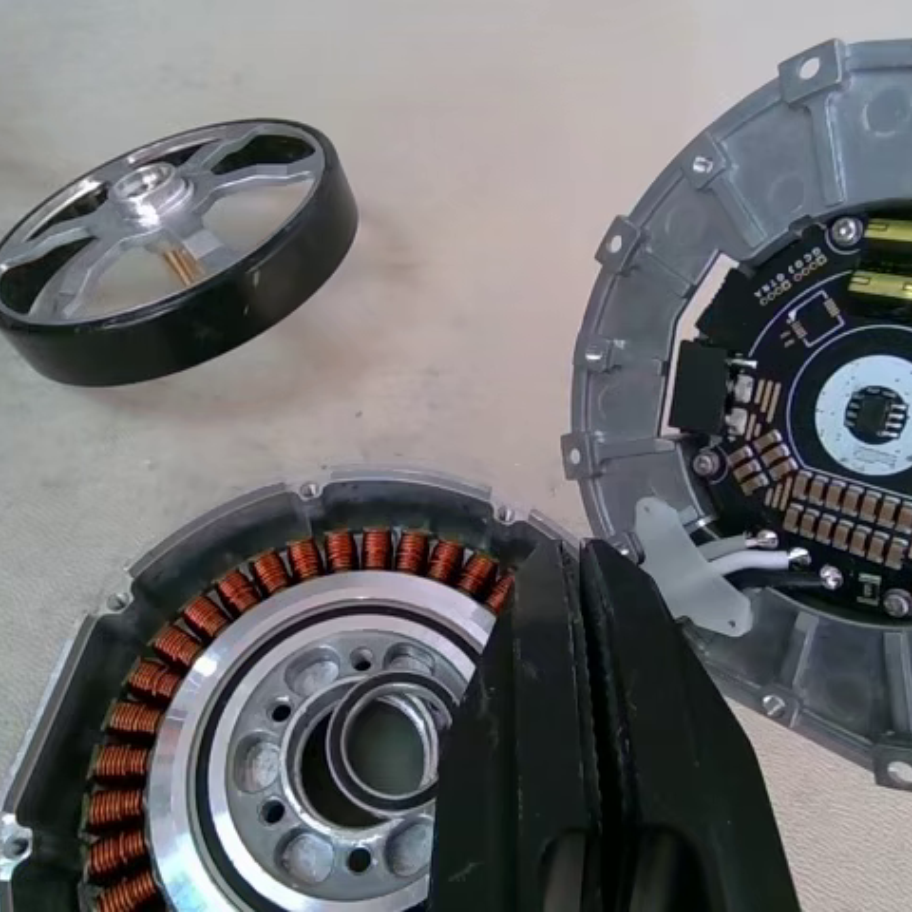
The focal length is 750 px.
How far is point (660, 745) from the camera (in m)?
0.064
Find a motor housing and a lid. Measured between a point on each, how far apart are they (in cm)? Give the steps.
Motor housing: at (263, 711), depth ≈ 11.3 cm
Lid: at (880, 409), depth ≈ 9.6 cm
Offset in the image plane ≈ 9.6 cm
Depth offset = 11.3 − 9.6 = 1.7 cm
Distance = √(offset in the image plane² + depth offset²) = √(9.6² + 1.7²) = 9.7 cm
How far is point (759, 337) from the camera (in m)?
0.107
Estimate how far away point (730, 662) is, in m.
0.108
